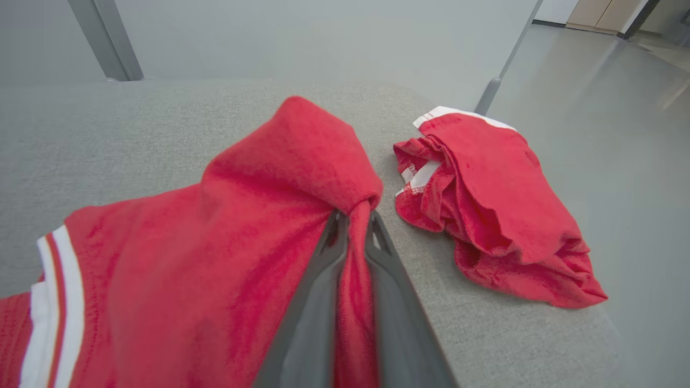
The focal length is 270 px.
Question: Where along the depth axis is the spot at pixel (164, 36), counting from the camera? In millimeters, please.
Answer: 544 mm

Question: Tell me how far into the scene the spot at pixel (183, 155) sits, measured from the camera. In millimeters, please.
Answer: 240 mm

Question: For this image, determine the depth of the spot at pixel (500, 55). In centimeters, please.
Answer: 78.3 cm

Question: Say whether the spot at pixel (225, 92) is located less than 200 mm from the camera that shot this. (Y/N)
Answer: N

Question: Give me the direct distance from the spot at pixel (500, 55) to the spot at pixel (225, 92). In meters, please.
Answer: 0.818 m

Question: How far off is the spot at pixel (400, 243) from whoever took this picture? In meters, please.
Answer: 0.217 m

